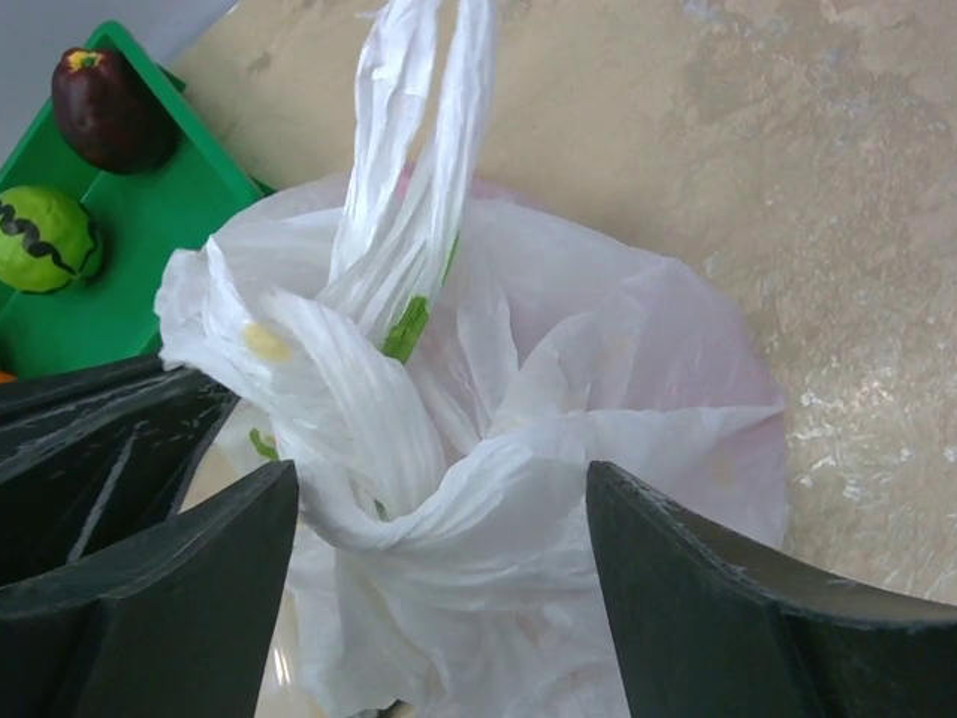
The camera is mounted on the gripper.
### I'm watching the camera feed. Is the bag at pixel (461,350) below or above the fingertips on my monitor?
Above.

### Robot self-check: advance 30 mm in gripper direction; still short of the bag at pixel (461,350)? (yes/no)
Yes.

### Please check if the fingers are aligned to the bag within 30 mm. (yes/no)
Yes.

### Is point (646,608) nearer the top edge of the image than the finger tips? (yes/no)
No.

